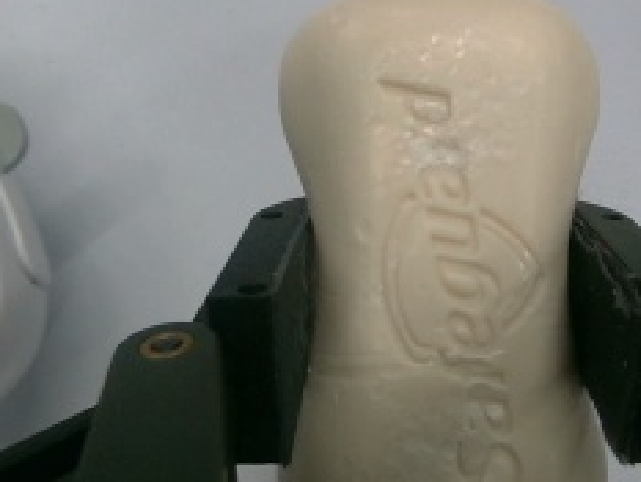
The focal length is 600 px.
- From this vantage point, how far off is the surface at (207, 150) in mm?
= 212
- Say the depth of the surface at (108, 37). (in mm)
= 224
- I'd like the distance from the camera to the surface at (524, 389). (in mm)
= 73
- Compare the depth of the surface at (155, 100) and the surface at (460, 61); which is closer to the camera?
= surface at (460, 61)
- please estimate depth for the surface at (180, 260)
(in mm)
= 202
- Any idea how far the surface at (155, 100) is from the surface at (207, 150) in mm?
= 26
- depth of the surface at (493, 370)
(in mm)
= 74
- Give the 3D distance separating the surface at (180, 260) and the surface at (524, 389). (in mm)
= 148
